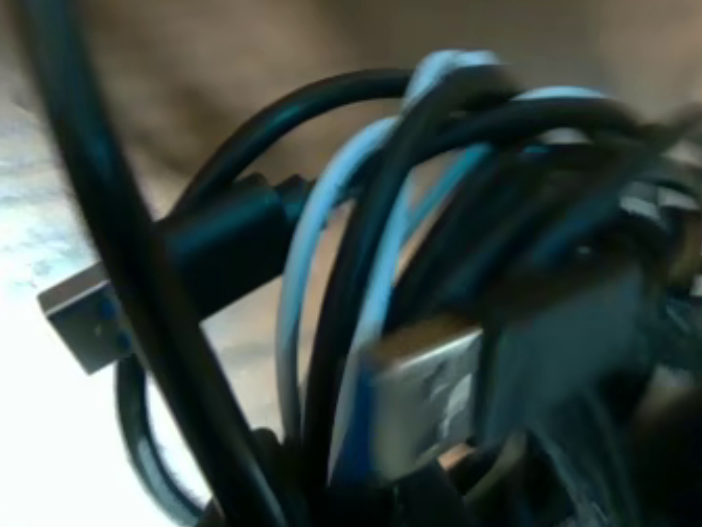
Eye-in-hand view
Input: Which is farther from the spot the photo was taken from, pixel <525, 373> or pixel <594, 446>?
Output: Pixel <594, 446>.
Input: the depth at pixel <109, 24>?
Output: 6 in.
Input: Pixel <654, 57> nearer to the lens than pixel <443, 40>?
Output: No.
Input: Roughly how far is pixel <109, 24> from pixel <600, 490> in the actual scene?
Output: 6 in.
